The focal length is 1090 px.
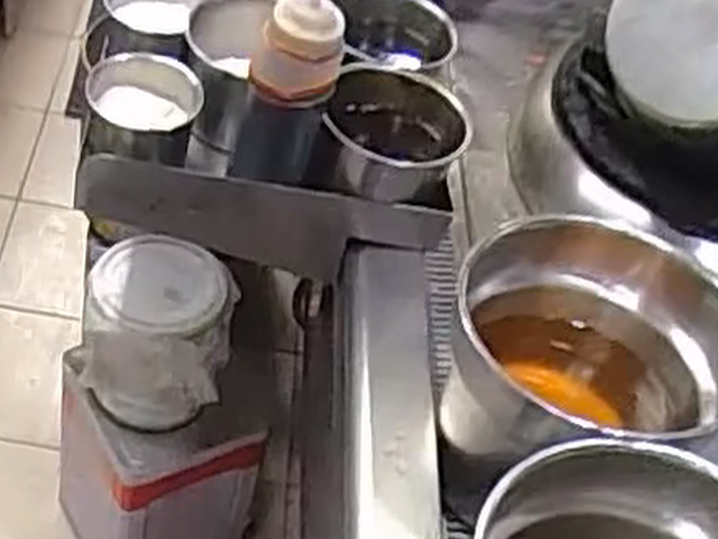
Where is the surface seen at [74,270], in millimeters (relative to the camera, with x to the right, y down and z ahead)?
(-542, 0, 2029)

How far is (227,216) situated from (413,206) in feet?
0.62

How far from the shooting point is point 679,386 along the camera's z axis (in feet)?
3.16

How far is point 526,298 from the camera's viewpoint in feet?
3.35

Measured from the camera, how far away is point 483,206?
52.87 inches

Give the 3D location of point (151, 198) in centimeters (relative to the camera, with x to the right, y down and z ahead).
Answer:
(-21.4, -7.4, 111.1)

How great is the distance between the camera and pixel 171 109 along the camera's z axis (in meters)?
1.10

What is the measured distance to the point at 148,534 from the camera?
1.64 metres

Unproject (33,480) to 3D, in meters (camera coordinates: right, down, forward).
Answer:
(-0.549, 0.358, 1.769)

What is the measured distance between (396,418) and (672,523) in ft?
0.82

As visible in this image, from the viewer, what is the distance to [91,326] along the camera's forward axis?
1.39 metres

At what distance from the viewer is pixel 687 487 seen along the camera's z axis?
2.682 ft

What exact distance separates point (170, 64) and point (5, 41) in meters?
1.80

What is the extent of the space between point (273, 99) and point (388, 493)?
0.38 m

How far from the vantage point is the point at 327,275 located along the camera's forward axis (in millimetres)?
1181

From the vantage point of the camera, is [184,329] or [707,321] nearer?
[707,321]

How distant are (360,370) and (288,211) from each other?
0.20 meters

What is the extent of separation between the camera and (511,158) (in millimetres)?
1434

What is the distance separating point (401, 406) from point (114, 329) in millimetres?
501
